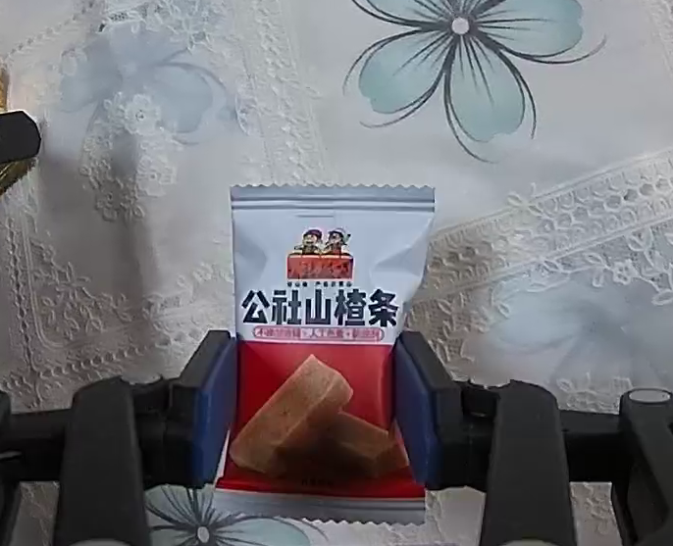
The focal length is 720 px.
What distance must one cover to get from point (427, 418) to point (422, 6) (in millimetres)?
154

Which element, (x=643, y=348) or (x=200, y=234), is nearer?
(x=643, y=348)

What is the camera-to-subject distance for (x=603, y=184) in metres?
0.196

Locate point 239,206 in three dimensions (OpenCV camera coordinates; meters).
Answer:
(-0.020, -0.014, 0.152)

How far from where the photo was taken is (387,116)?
219 mm

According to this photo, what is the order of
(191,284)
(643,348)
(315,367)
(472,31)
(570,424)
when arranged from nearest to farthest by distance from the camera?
(570,424) → (315,367) → (643,348) → (472,31) → (191,284)

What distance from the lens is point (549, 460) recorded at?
77 mm

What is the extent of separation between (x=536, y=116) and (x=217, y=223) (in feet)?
0.349

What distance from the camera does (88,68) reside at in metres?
0.260

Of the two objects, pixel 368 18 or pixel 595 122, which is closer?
pixel 595 122

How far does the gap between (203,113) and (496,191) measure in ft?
0.336

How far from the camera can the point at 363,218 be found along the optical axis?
14.8cm

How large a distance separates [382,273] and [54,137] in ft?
0.569

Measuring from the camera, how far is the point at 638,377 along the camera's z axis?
190 millimetres

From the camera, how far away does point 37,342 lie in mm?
262

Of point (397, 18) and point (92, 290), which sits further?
point (92, 290)

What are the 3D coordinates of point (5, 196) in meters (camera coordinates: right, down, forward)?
(-0.133, -0.028, 0.273)

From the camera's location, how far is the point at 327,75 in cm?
22.7

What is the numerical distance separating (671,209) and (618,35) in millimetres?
53

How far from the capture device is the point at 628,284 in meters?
0.192

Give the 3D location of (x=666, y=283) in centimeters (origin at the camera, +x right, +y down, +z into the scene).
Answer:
(9.1, 0.5, 18.9)

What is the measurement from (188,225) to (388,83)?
8.1 cm

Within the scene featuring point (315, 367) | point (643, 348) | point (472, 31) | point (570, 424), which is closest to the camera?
point (570, 424)
